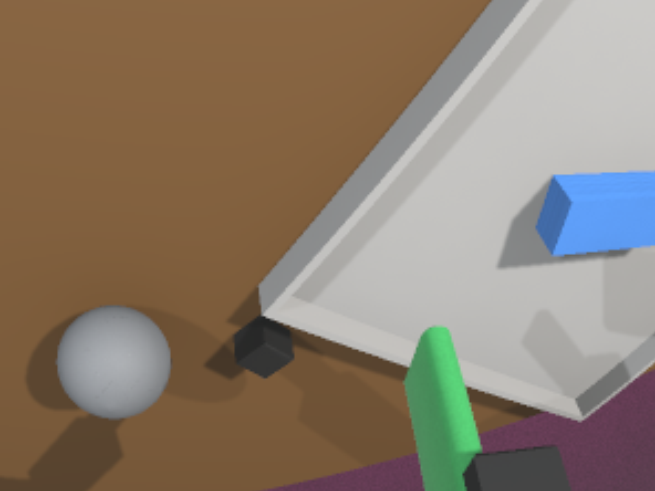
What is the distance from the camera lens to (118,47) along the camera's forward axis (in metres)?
0.171

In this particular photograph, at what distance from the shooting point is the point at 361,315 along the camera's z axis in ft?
0.853

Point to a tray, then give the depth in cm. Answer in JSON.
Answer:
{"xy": [585, 98], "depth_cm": 20.8}

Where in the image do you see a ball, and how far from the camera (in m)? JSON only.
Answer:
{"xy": [113, 361], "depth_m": 0.208}

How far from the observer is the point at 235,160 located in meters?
0.204

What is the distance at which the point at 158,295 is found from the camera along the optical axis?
238 millimetres

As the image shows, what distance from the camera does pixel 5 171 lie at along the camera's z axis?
0.623 ft

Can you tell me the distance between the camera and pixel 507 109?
206mm

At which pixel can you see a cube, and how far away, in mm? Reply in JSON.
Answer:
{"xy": [264, 346], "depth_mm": 242}

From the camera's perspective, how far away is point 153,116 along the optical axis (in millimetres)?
188

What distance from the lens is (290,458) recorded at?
1.103ft

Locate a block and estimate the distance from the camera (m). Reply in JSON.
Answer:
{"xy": [616, 211], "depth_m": 0.224}
